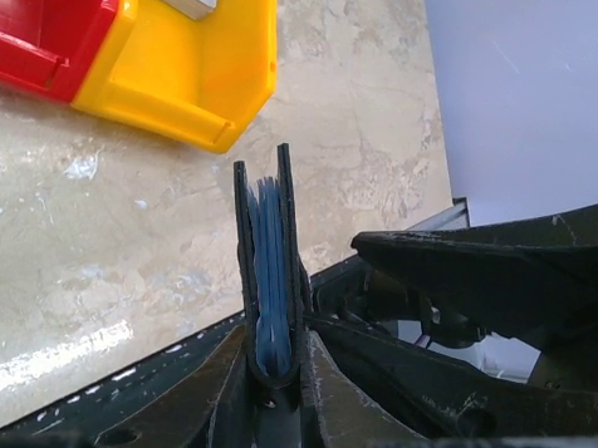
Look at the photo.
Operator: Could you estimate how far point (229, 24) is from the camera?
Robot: 15.2 in.
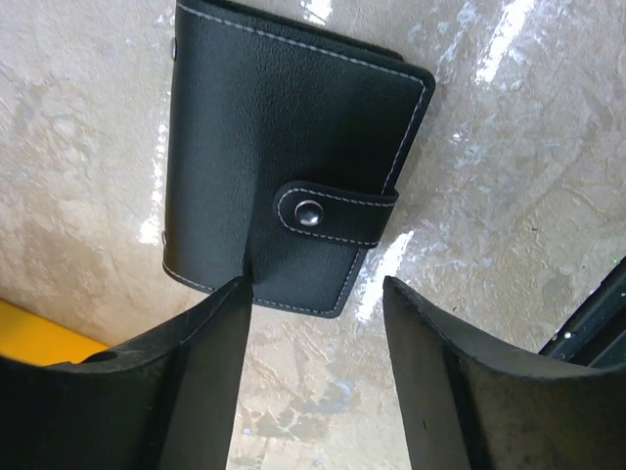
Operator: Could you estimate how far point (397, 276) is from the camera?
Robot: 6.6 in.
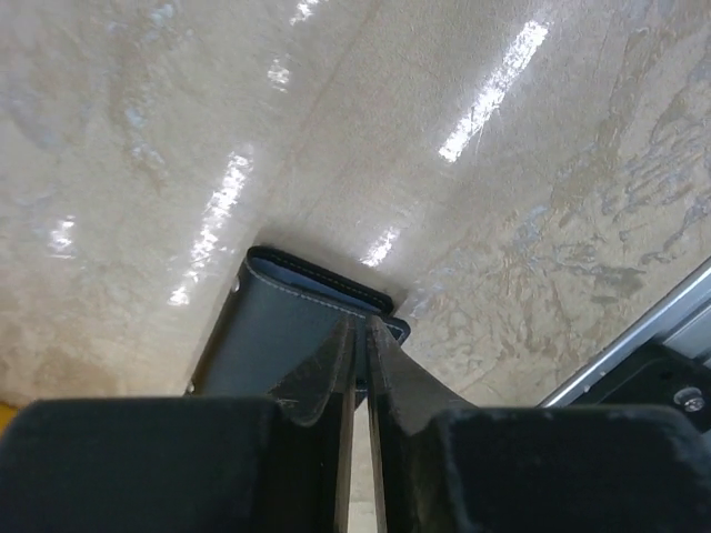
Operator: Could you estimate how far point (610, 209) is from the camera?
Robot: 7.0 in.
